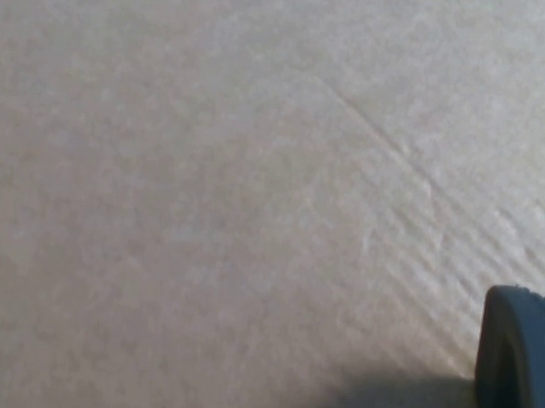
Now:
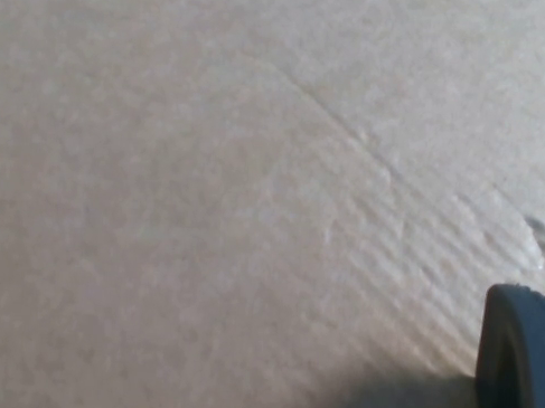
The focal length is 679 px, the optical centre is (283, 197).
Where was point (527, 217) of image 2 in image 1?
out of view
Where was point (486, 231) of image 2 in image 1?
[527, 247]
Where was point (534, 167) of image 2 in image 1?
out of view
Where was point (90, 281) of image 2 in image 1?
[135, 277]
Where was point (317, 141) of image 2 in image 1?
[359, 152]
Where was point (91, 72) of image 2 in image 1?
[146, 81]
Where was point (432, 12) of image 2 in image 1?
[480, 31]
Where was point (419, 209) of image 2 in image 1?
[458, 222]
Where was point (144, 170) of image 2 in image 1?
[192, 175]
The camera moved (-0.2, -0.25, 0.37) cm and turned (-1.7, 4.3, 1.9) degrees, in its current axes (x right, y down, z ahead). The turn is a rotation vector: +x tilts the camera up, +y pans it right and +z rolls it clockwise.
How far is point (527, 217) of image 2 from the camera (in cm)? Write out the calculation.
In image 1: out of view, so can't triangulate
Estimated depth ≈ 14.2 cm
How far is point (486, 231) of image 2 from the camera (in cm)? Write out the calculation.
In image 1: (527, 247)
Lens distortion: small
Without the rotation = (527, 247) rotated by (1.7, -4.3, -1.9) degrees = (472, 219)
Parallax in x = 472 − 486 = -14 px
Pixels from centre = 472 − 283 = 189 px
Depth = (focal length × move right − pixels from centre × move ahead) ÷ parallax = (679 × (-0.2) − 189 × 0.37) ÷ (-14) = (-135.8 − 69.93) ÷ (-14) = -205.73 ÷ (-14) = 14.7 cm
